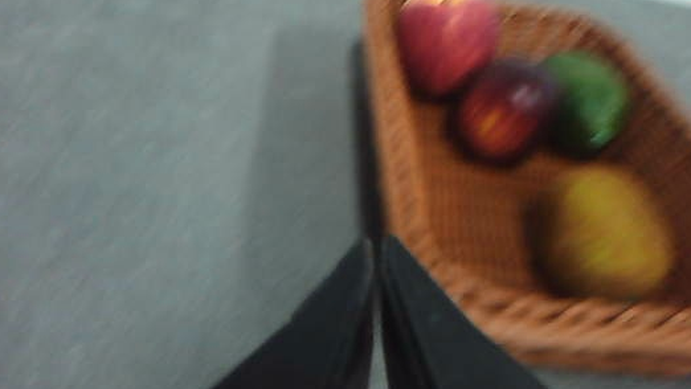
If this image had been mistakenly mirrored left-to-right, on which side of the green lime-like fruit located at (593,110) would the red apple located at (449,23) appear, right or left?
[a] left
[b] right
[b]
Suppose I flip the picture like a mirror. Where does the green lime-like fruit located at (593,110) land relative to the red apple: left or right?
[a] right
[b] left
[b]
